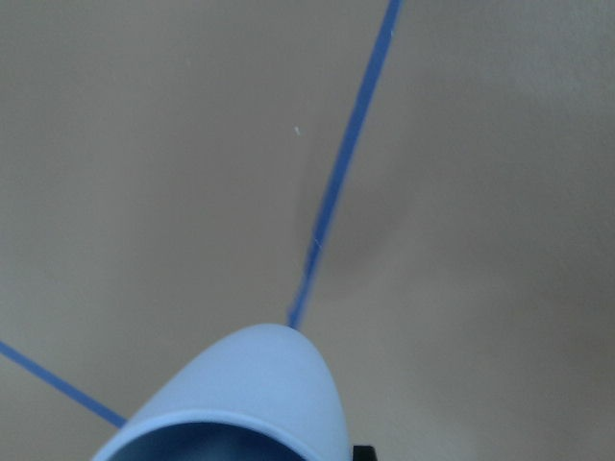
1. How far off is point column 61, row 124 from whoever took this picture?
about 36.8 centimeters
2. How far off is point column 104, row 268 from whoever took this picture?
about 36.8 centimeters
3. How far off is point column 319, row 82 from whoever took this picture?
about 30.5 centimeters
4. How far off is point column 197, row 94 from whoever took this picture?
about 33.0 centimeters
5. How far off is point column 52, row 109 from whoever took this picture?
about 37.0 centimeters
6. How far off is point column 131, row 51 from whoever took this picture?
about 33.9 centimeters
